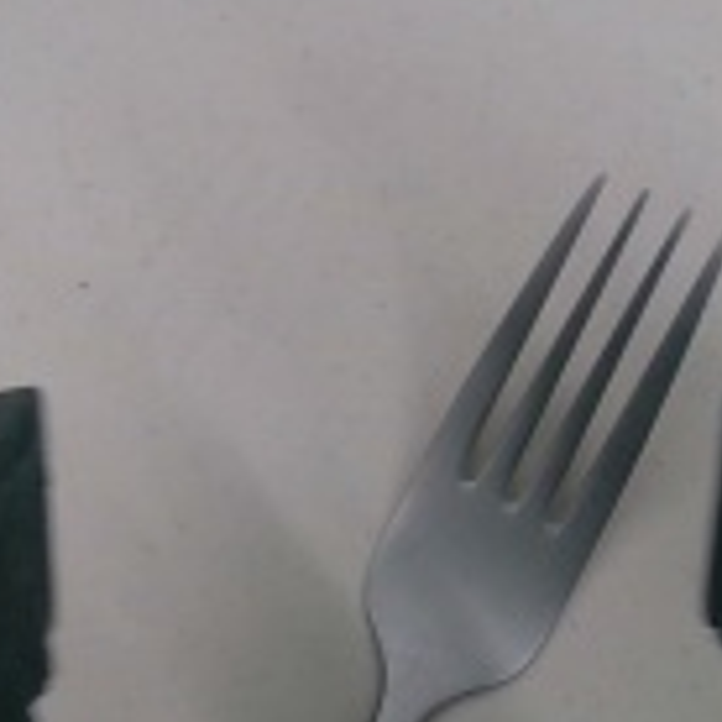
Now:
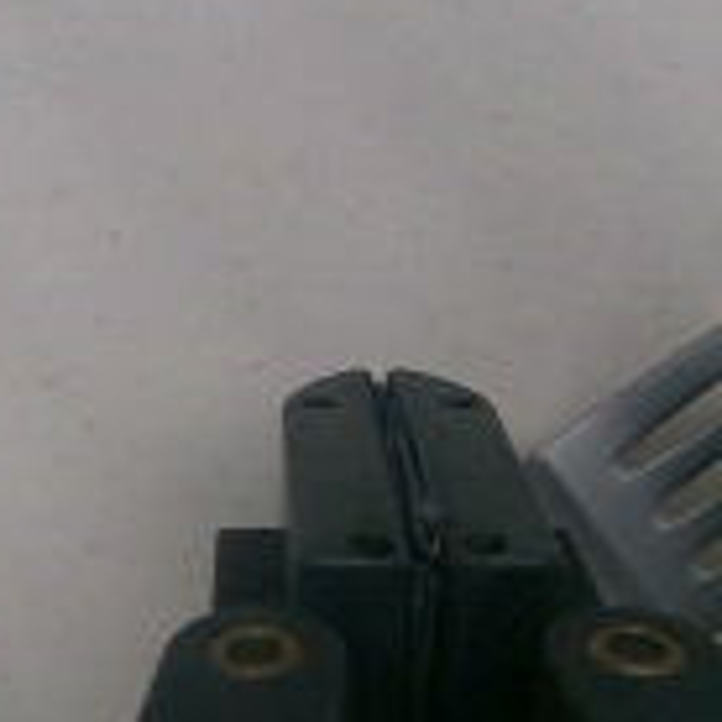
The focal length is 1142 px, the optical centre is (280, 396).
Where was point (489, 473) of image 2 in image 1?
on the gripper
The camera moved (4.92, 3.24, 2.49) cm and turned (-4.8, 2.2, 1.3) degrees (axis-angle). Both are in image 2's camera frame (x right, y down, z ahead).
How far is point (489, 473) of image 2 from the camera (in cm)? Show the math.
Same point in image 1: it moves with the camera, so can't triangulate
Depth by eye ≈ 8.5 cm
